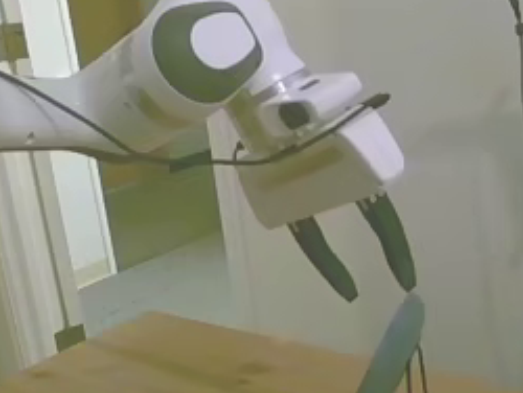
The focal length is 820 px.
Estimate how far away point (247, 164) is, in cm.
81.4
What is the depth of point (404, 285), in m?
0.75
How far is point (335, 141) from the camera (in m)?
0.70
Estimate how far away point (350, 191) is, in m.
0.72
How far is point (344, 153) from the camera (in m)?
0.71
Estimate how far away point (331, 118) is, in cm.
69.6
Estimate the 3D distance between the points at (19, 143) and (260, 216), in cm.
26.9
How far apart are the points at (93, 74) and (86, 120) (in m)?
0.04
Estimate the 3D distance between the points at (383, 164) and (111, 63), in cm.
24.4
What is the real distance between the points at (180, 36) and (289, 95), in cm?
12.1
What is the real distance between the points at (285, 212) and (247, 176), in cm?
5.4
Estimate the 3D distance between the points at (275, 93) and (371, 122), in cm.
9.0
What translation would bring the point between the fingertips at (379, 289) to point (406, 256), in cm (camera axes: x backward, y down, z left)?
4.3, -3.4, -1.9
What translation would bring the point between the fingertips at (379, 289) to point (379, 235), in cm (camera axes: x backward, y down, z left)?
5.5, -5.4, 0.7
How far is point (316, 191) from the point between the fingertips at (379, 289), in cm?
11.8
